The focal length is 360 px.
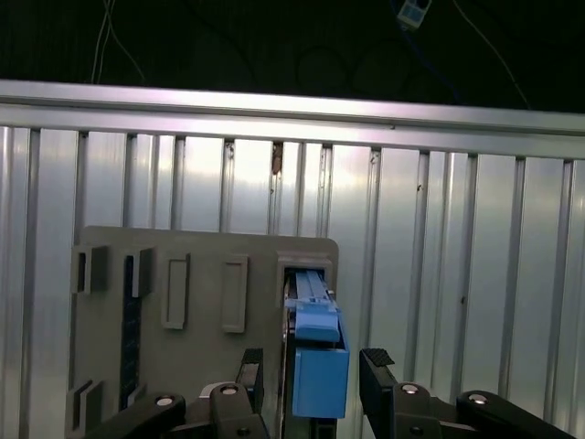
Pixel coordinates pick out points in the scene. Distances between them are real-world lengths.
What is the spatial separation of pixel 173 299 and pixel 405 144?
0.22 meters

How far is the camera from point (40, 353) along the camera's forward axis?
299mm

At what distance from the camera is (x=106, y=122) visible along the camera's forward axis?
0.964ft

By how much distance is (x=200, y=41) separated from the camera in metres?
1.11

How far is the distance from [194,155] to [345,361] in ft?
0.71

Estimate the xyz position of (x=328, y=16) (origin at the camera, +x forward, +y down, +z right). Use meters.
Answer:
(1.101, -0.632, 0.117)

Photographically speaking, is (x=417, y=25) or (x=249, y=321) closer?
(x=249, y=321)

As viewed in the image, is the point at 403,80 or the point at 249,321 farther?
the point at 403,80

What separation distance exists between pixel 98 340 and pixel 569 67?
4.715 feet

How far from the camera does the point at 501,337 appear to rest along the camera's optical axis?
30.0cm

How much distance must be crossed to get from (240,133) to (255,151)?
1.8 cm

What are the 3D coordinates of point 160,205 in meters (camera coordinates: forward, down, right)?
(0.296, -0.015, -0.106)

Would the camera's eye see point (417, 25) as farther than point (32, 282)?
Yes

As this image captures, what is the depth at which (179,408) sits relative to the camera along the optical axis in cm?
10.4

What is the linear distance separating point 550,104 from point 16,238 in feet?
4.53

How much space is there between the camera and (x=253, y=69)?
111.2cm

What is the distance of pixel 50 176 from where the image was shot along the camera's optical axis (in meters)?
0.29

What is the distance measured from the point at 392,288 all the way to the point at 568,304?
148mm

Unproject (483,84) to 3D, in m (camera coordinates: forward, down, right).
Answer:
(1.113, -0.431, 0.597)

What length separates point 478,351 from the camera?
0.30m

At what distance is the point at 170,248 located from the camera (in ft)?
0.94
